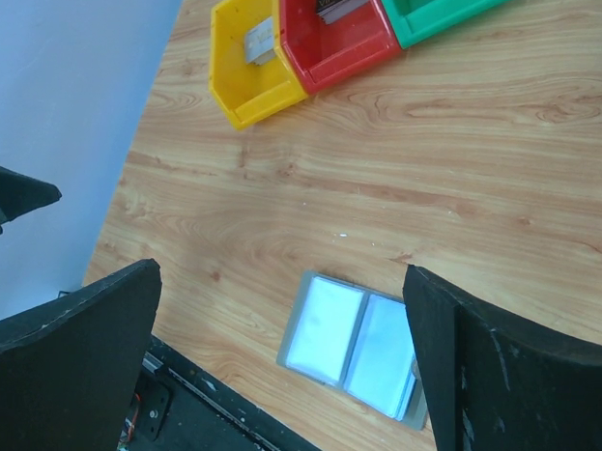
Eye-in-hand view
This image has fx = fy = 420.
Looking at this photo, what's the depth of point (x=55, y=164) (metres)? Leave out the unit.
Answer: 0.742
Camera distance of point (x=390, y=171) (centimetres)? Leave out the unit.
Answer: 43.9
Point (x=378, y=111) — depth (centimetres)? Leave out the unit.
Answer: 46.6
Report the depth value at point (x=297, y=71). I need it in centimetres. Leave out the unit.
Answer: 48.4
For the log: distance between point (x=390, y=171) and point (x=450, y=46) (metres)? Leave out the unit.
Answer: 0.145
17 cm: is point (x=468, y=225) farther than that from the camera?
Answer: Yes
